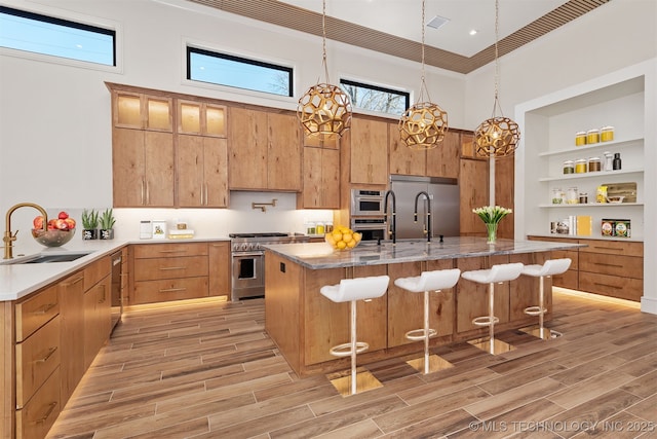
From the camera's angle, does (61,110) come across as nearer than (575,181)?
Yes

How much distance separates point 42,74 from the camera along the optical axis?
4.07 meters

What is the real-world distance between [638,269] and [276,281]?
458 centimetres

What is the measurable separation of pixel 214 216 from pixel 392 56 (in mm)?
4471

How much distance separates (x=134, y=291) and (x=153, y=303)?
28cm

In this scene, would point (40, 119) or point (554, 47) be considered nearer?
point (40, 119)

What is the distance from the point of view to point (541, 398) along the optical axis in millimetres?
2117

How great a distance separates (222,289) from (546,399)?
149 inches

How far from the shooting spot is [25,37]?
159 inches

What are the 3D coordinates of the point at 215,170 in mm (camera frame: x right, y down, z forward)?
(-1611, -700, 4648)

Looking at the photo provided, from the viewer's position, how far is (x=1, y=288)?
4.64 ft

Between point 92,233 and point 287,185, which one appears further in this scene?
point 287,185

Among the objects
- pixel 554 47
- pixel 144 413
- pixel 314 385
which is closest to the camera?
pixel 144 413

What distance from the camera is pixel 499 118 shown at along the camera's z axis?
3.78 meters

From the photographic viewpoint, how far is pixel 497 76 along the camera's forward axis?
20.9 feet

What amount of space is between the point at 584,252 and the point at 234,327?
16.2 feet

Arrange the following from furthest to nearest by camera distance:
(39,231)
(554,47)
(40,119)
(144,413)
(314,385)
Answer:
(554,47) > (40,119) > (39,231) > (314,385) > (144,413)

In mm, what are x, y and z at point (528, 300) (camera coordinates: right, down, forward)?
(2175, 883, 3564)

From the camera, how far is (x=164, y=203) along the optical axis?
4391 millimetres

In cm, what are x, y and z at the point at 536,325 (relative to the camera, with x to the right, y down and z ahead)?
(223, 113, 351)

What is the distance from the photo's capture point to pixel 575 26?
5.03 metres

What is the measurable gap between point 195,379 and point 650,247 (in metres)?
5.23

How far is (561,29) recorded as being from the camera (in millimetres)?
5219
